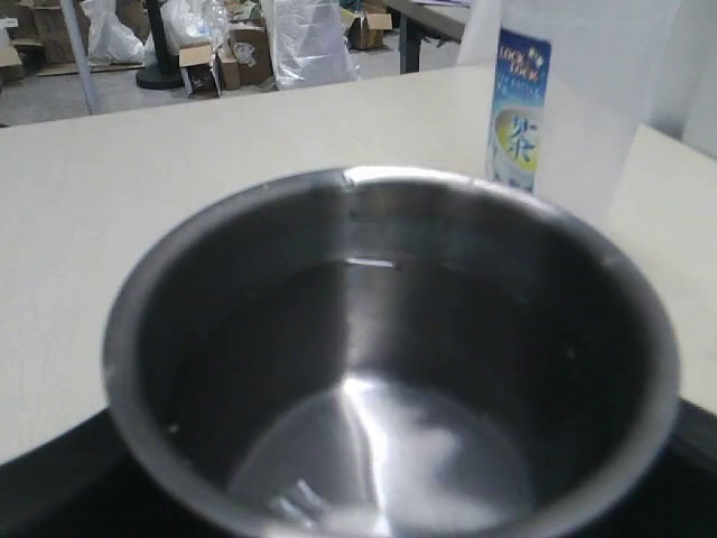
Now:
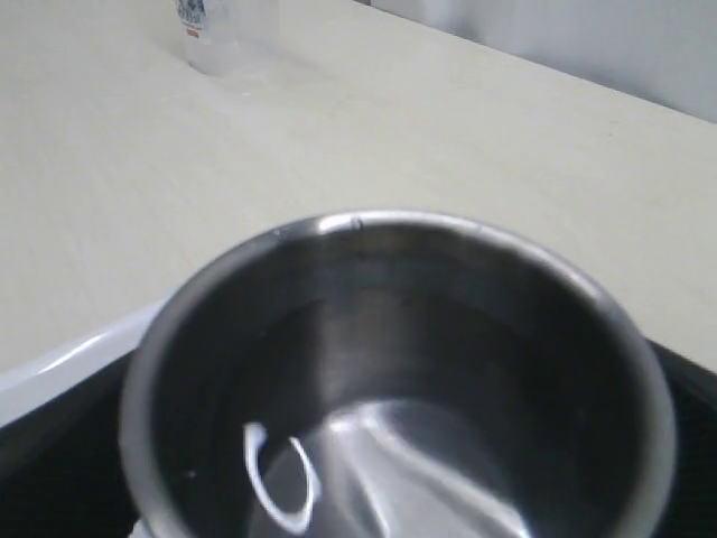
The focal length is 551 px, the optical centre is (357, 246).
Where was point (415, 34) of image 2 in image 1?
out of view
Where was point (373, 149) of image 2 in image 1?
out of view
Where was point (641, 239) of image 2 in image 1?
out of view
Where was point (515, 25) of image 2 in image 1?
out of view
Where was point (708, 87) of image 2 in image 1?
out of view
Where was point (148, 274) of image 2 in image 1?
out of view
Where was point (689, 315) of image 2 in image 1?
out of view
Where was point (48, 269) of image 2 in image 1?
out of view
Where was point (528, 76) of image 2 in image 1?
out of view
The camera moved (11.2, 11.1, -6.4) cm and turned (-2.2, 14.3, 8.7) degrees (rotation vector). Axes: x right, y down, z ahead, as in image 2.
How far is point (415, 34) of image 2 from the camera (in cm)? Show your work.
Same point in image 1: out of view, so can't triangulate
Estimated depth ~ 49.0 cm
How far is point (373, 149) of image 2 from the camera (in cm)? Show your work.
Same point in image 1: out of view, so can't triangulate
Estimated depth ~ 31.2 cm
